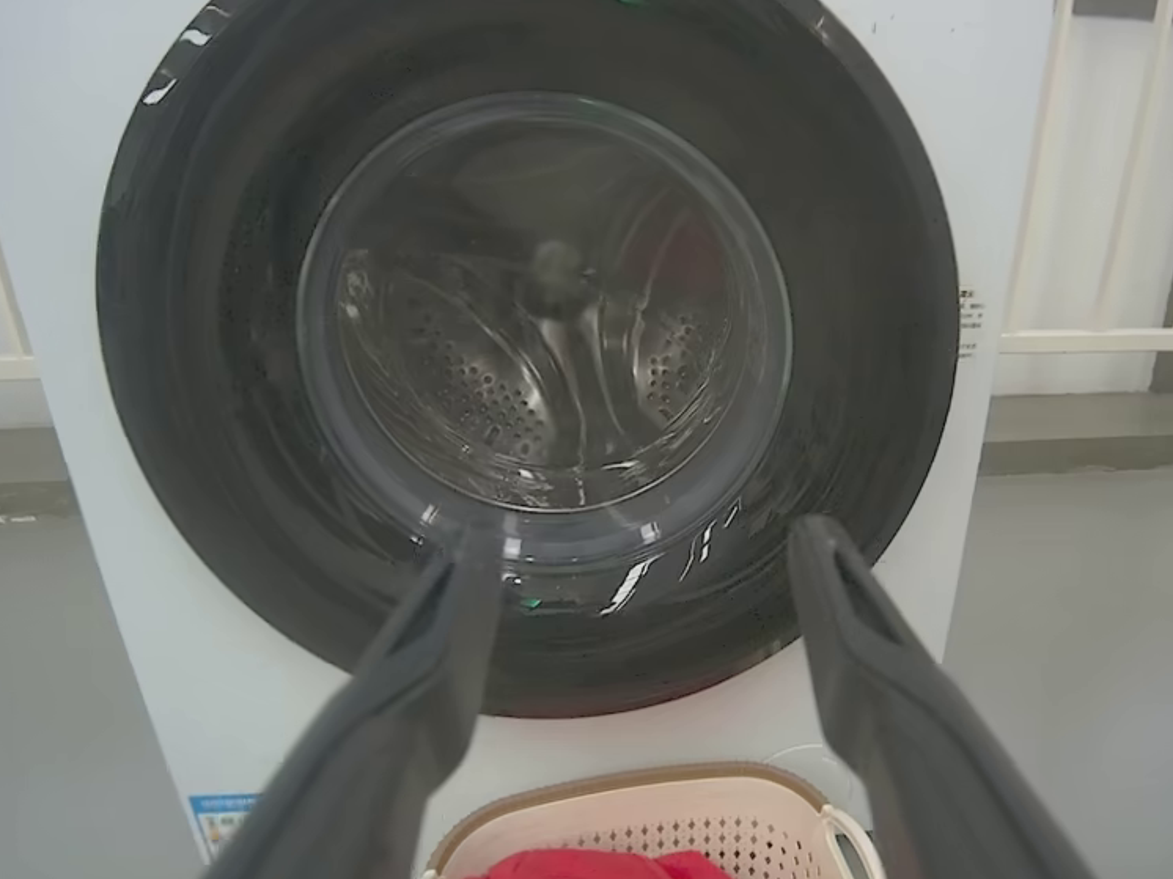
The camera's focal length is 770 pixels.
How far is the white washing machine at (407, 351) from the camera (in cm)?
46.3
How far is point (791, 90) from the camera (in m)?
0.412
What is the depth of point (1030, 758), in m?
0.795
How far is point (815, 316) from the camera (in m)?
0.492
